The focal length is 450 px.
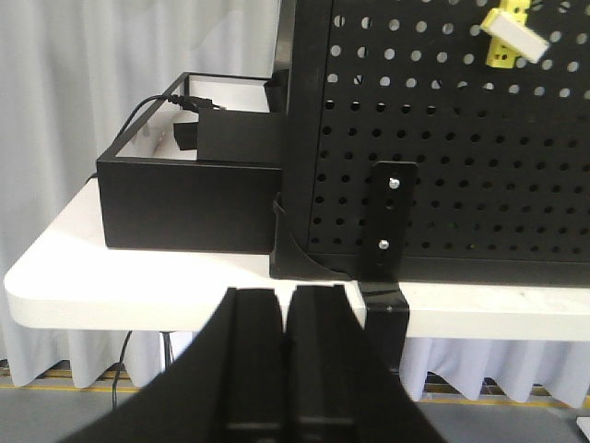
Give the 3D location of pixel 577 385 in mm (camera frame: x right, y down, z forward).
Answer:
(845, 533, 1312)

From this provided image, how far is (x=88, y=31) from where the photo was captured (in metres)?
0.949

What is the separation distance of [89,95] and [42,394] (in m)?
0.834

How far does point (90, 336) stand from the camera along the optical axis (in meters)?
1.222

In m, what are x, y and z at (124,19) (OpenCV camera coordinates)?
(-0.328, -0.371, 0.932)

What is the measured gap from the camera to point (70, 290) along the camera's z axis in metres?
0.306

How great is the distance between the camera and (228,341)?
3.41 inches

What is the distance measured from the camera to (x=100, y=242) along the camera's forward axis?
0.357m

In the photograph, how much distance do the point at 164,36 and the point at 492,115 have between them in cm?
82.1

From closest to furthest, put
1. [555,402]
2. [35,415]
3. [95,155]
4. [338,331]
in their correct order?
[338,331] < [95,155] < [35,415] < [555,402]

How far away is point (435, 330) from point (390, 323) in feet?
0.125

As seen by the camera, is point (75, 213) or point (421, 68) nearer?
point (421, 68)

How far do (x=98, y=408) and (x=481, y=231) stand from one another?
122.6 centimetres

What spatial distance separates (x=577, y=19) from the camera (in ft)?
0.858

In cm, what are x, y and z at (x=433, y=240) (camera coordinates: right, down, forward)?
(10.4, 2.8, 32.0)

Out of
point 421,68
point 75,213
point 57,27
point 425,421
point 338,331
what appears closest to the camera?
point 425,421

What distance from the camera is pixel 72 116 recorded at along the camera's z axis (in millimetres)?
1020

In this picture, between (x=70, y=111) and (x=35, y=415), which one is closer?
(x=70, y=111)

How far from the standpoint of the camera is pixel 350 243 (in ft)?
1.040

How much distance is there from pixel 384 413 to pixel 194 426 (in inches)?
1.10

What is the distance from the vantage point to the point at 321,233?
0.313m

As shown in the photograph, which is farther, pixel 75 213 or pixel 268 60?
pixel 268 60

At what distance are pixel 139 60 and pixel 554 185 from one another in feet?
2.889
